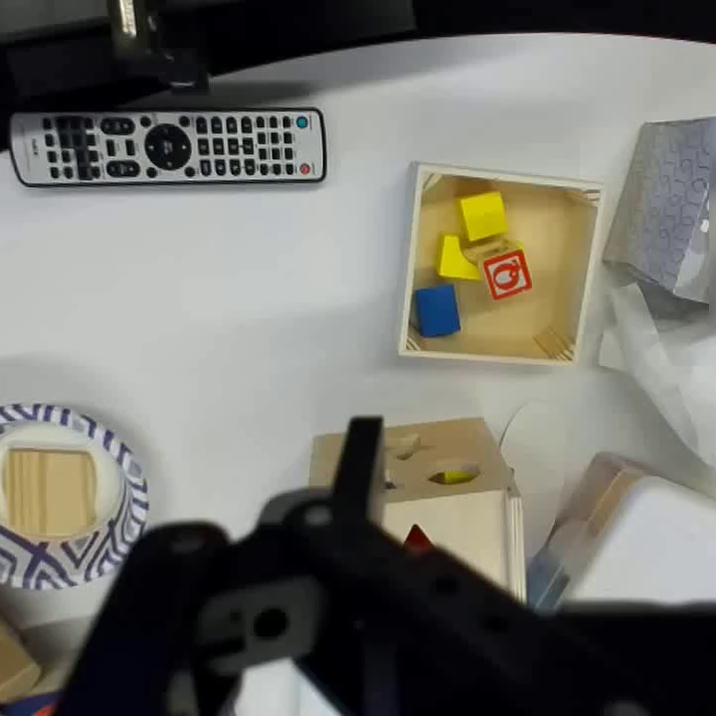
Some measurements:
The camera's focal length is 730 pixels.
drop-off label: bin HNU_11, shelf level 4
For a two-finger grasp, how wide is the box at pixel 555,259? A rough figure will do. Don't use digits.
Thirteen centimetres

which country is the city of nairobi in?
kenya

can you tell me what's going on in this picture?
a robot's wrist camera looks down at a white table with a remote control, an open wooden box of toy blocks, a patterned bowl and some other boxes around it.

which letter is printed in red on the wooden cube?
q

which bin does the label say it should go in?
it should go in bin HNU_11.

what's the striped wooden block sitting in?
a patterned paper bowl or plate

